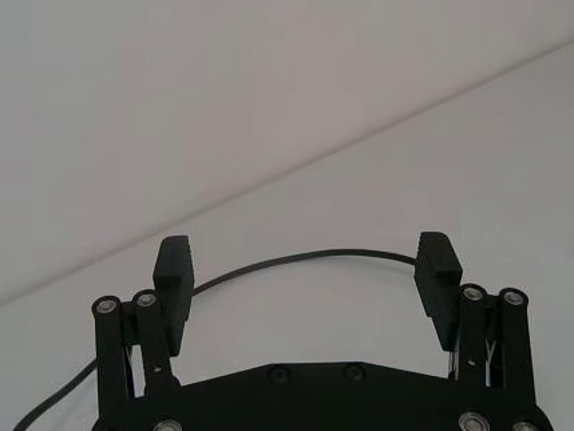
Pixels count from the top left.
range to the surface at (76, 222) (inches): 17
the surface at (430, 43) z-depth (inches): 23
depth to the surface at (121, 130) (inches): 17
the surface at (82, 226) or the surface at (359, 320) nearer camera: surface at (359, 320)
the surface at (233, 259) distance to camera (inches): 16
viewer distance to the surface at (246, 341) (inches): 13
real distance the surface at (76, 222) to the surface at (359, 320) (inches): 10
